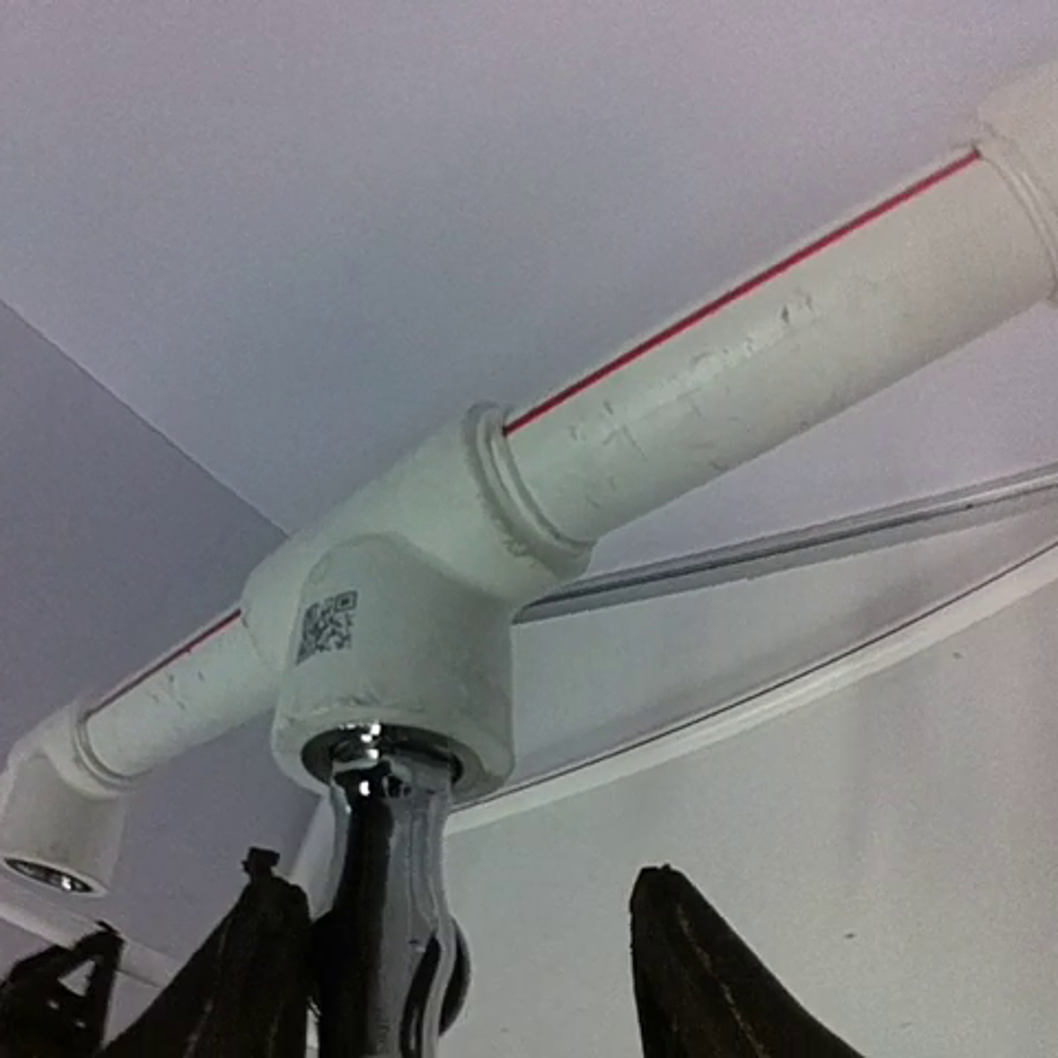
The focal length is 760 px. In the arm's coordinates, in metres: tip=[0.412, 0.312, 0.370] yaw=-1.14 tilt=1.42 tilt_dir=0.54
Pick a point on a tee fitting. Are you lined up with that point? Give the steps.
Tee fitting: at (406, 640)
Going straight down, the gripper lands: below the picture
Error right in the picture ~ 0.001 m
Error up in the picture ~ 0.037 m
Picture right, in the arm's axes = (cos(yaw), sin(yaw)) = (cos(-1.14), sin(-1.14)) = (0.418, -0.909)
Picture up, in the arm's axes = (-sin(yaw), cos(yaw)) = (0.909, 0.418)
Move = error right * picture right + error up * picture up = 0.001 * (0.418, -0.909) + 0.037 * (0.909, 0.418) = (0.034, 0.015) m
New position = tip + move = (0.412, 0.312) + (0.034, 0.015) = (0.446, 0.327) m
Distance to move = sqrt(0.034**2 + 0.015**2) = 0.037 m
Lined up (within 0.02 m)? 0.037 >= 0.02, so no
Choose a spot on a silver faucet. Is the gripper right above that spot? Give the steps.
Silver faucet: at (378, 871)
Going straight down, the gripper lands: below the picture
Error right in the picture ~ -0.013 m
Error up in the picture ~ 0.007 m
Picture right, in the arm's axes = (cos(yaw), sin(yaw)) = (cos(-1.14), sin(-1.14)) = (0.418, -0.909)
Picture up, in the arm's axes = (-sin(yaw), cos(yaw)) = (0.909, 0.418)
Move = error right * picture right + error up * picture up = -0.013 * (0.418, -0.909) + 0.007 * (0.909, 0.418) = (0.001, 0.015) m
New position = tip + move = (0.412, 0.312) + (0.001, 0.015) = (0.413, 0.327) m
Distance to move = sqrt(0.001**2 + 0.015**2) = 0.015 m
Lined up (within 0.02 m)? 0.015 < 0.02, so yes
